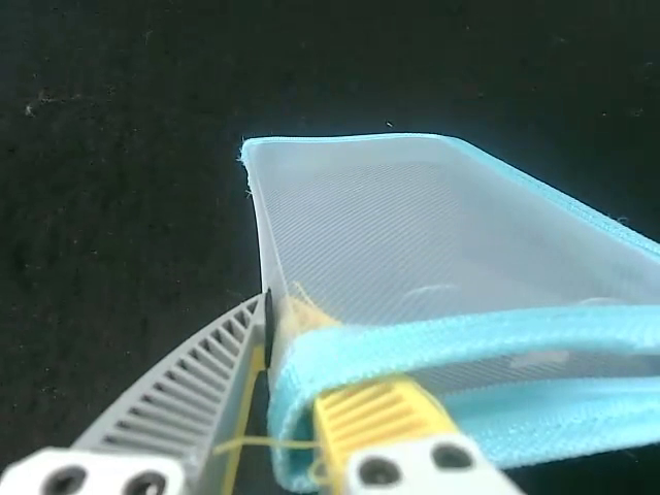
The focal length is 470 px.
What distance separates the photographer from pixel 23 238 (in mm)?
264

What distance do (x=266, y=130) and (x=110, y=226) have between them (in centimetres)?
11.2

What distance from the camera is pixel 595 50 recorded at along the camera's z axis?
33.7cm

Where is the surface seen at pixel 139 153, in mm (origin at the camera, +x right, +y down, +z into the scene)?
(-112, -54, 294)

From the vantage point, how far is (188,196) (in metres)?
0.28

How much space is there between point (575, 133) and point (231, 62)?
0.24m

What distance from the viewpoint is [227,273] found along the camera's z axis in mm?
267

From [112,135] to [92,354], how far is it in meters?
0.14

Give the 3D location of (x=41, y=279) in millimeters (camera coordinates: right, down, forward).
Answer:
(-151, 22, 256)

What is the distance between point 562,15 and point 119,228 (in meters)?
0.34

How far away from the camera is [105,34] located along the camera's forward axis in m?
0.32

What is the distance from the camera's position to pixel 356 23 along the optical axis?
1.108 ft

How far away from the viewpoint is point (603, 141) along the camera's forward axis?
31.2 centimetres

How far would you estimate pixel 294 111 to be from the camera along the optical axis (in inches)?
12.22

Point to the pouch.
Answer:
(413, 248)
